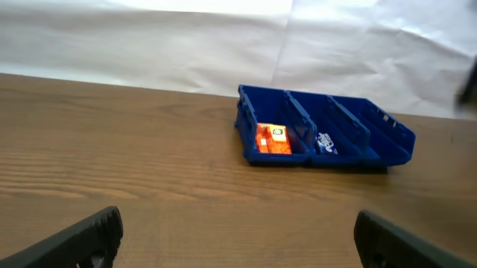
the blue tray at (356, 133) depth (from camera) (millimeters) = 414
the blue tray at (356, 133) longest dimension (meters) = 0.322
